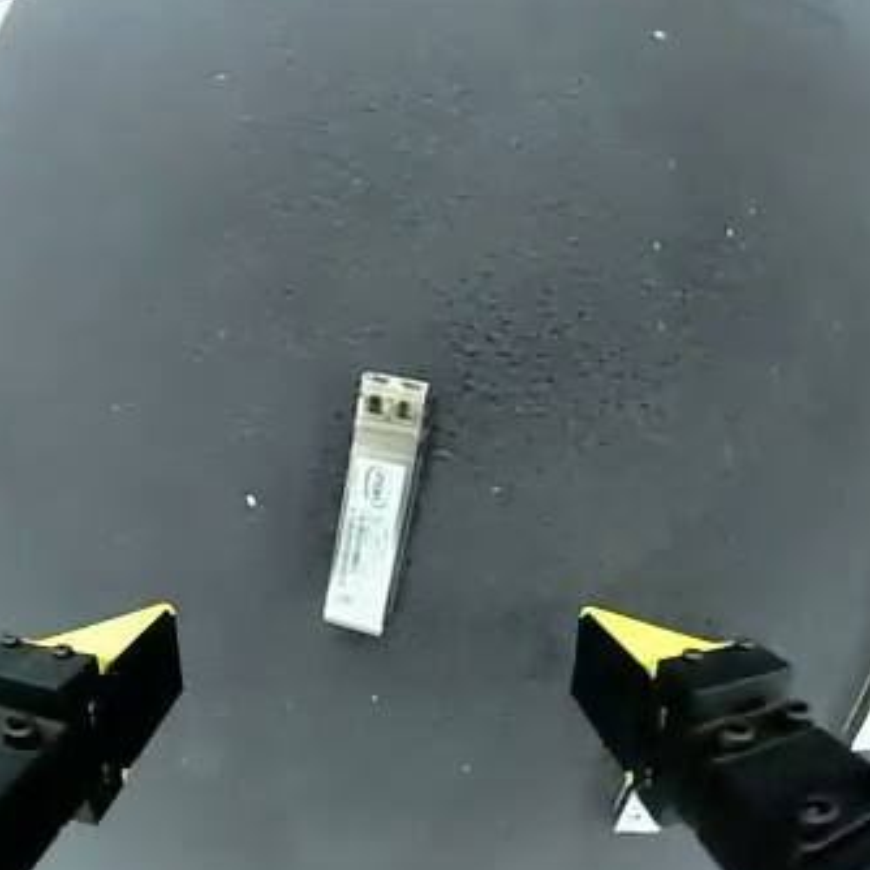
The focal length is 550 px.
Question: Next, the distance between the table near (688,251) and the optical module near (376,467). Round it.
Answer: Roughly 9 centimeters in a straight line.

